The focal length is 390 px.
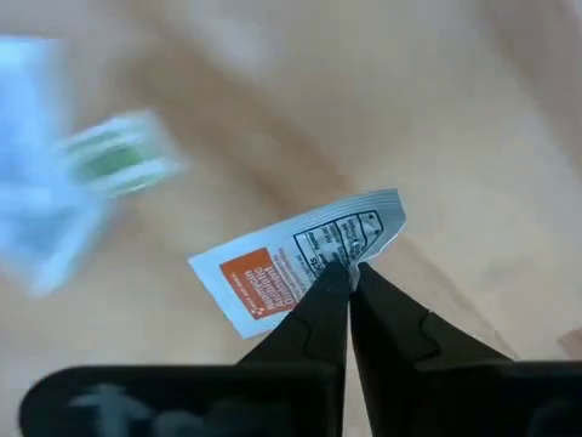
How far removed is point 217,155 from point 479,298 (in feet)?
0.374

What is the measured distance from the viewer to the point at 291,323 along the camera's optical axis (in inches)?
2.79

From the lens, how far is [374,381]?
0.260ft

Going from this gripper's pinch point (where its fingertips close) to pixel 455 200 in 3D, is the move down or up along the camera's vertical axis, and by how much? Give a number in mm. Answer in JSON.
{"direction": "up", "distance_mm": 25}

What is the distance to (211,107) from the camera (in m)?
0.117

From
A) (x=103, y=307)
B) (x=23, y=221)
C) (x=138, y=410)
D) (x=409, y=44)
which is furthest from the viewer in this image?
(x=103, y=307)

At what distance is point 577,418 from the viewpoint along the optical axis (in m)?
0.033

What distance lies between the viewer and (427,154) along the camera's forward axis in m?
0.121

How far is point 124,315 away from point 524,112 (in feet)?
0.535

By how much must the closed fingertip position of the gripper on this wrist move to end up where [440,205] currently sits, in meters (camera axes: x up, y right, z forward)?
(0.023, 0.033, 0.021)

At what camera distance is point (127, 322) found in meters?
0.167

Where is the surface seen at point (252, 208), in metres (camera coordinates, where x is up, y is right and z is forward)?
(0.004, -0.013, 0.136)

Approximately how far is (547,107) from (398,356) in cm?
9.2

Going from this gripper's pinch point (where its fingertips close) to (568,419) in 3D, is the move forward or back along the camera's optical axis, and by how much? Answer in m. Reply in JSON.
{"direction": "back", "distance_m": 0.075}

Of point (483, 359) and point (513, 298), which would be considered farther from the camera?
point (513, 298)

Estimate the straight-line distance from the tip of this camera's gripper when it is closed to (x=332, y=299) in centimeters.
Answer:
2.9

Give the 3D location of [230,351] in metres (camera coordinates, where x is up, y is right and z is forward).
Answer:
(-0.058, -0.026, 0.173)

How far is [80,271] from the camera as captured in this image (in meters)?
0.154

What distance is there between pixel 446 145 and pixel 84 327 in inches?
6.33

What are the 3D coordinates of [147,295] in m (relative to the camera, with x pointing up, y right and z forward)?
(-0.030, -0.056, 0.158)

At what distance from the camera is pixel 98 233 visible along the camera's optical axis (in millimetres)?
143

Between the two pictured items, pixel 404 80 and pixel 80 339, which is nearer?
pixel 404 80

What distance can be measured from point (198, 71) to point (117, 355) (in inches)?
5.22

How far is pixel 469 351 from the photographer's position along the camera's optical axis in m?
0.059

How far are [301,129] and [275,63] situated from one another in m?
0.020

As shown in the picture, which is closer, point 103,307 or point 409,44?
point 409,44

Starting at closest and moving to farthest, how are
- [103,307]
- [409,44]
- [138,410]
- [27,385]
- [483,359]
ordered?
[138,410]
[483,359]
[409,44]
[103,307]
[27,385]
